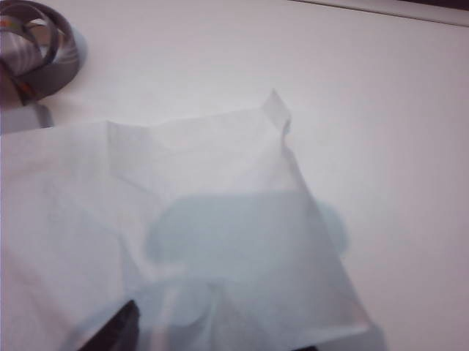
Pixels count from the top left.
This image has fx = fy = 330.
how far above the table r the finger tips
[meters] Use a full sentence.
To bring its tips level with the table, the hand must descend 0.050 meters.
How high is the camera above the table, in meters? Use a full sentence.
The lens's height over the table is 0.153 meters.
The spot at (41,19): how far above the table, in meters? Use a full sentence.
Relative to the table, the height of the spot at (41,19) is 0.017 meters.
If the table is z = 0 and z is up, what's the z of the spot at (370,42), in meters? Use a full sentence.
Measured up from the table, the spot at (370,42) is at 0.000 meters.
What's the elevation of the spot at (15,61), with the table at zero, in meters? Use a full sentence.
Relative to the table, the height of the spot at (15,61) is 0.017 meters.
